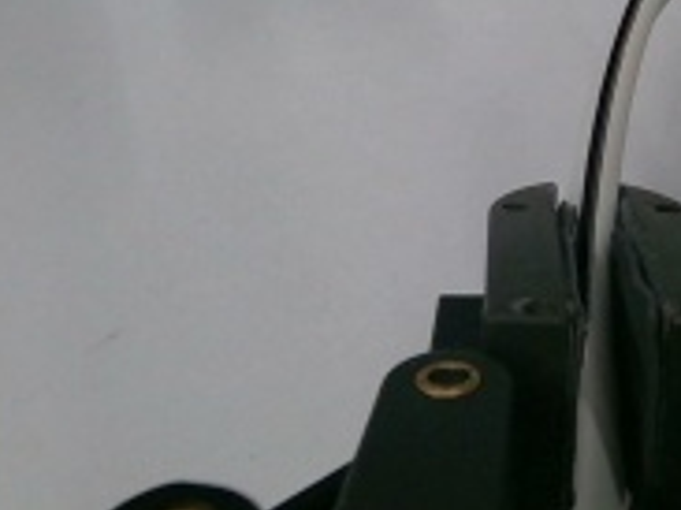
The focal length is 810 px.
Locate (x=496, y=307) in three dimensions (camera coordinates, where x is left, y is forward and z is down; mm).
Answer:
(-15, 77, 5)

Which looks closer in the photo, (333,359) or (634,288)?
(634,288)

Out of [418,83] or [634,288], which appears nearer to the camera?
[634,288]

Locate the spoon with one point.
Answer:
[645,24]

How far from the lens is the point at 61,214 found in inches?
7.05

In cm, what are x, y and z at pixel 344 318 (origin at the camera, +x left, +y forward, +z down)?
(-0.1, 14.8, 1.1)

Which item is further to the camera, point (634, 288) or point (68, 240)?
point (68, 240)

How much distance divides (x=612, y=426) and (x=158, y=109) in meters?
0.128

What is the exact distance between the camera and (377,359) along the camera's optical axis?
5.64 inches

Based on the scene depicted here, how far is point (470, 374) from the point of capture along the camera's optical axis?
0.070 m

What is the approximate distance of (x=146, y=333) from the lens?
0.530ft

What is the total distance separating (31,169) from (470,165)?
0.096 meters

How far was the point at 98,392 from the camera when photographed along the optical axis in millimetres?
160

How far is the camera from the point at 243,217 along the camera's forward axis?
163mm

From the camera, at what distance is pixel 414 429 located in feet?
0.210

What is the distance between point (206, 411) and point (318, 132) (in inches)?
2.23

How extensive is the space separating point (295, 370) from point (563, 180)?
5.8cm

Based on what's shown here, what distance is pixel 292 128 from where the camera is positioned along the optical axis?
0.167m
